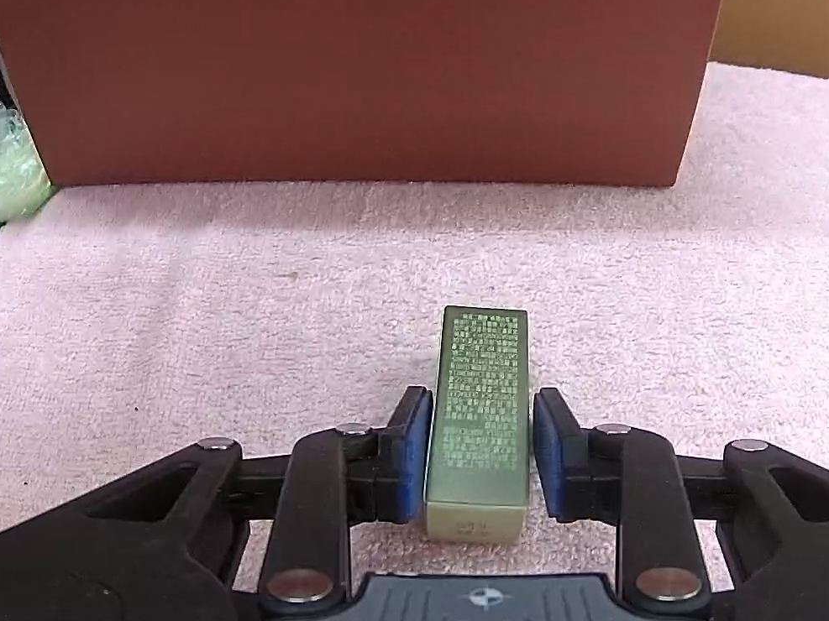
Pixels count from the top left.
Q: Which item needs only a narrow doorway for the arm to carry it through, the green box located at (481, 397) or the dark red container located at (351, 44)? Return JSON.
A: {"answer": "the green box"}
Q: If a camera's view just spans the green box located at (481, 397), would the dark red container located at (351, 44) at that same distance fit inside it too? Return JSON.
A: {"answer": "no"}
